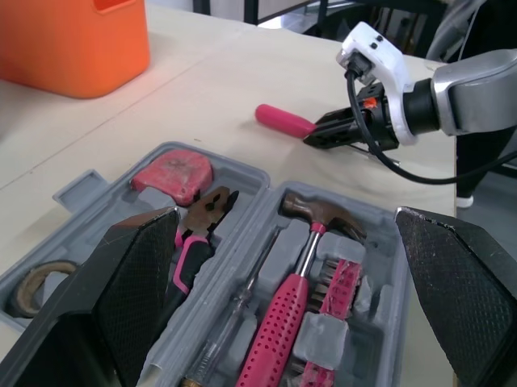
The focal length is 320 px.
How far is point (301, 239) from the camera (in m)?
0.250
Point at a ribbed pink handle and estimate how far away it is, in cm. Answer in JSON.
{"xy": [268, 356], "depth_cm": 18.3}
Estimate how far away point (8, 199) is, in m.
0.278
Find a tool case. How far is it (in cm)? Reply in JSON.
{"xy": [367, 355], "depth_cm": 19.6}
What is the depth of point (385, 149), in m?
0.323
